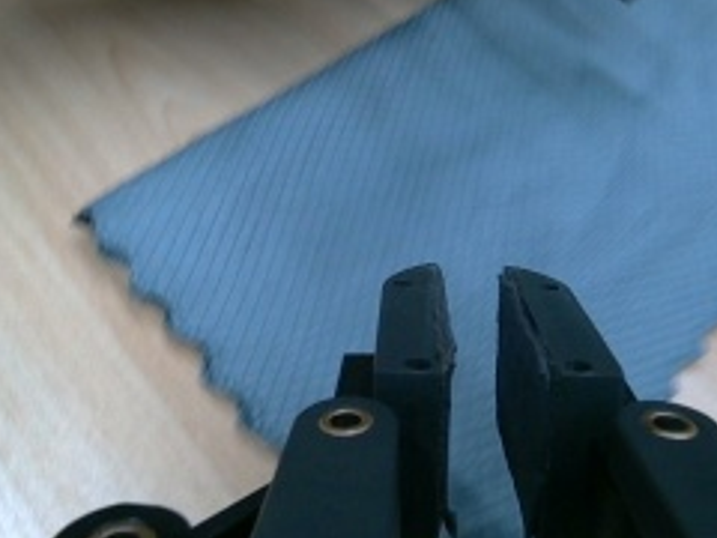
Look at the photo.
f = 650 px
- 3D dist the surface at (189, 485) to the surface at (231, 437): 0.011 meters
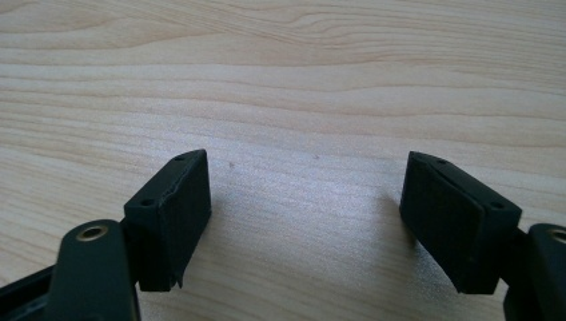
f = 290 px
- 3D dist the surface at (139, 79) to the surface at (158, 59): 0.014 meters
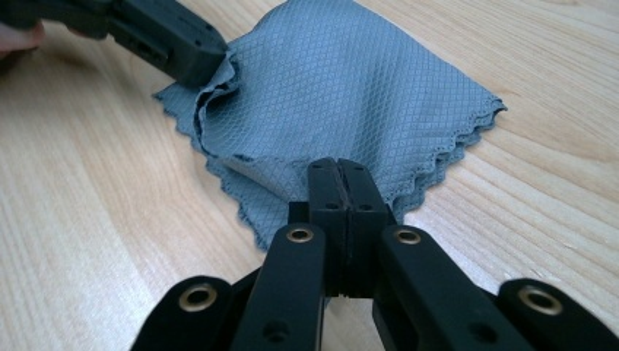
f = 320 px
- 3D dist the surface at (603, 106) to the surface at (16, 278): 0.251 meters
